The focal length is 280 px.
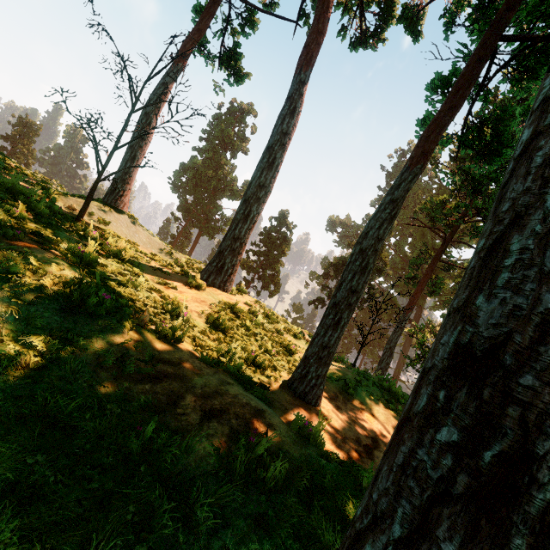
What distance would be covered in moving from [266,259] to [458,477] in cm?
3914

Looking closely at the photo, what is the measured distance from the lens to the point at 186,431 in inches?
108

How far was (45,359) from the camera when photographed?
2.90 metres

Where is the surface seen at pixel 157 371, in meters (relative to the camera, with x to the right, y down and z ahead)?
(-1.52, 1.25, 3.57)

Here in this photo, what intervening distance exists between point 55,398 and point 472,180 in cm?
2753

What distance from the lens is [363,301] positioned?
127ft

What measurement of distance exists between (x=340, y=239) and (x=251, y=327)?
5805 centimetres

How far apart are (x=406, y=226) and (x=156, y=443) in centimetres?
6453

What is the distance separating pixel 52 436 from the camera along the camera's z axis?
7.47ft

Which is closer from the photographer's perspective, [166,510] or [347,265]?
[166,510]

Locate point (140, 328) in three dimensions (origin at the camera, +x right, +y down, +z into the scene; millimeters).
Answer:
(-2077, 829, 4246)

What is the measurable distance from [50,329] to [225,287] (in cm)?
847

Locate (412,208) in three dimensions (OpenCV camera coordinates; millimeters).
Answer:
(30296, -14720, 60781)

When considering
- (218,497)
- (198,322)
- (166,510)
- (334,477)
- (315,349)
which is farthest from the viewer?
(198,322)

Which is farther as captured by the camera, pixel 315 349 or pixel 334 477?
pixel 315 349

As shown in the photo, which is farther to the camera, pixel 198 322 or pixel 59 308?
pixel 198 322

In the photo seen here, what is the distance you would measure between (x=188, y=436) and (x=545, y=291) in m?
2.88

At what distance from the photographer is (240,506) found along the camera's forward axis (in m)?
2.31

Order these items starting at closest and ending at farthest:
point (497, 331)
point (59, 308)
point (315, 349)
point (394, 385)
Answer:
1. point (497, 331)
2. point (59, 308)
3. point (315, 349)
4. point (394, 385)

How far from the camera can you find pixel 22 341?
2838 mm

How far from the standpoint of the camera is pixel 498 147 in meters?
8.70

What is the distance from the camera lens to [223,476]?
2.41 m

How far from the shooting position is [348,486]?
10.1ft
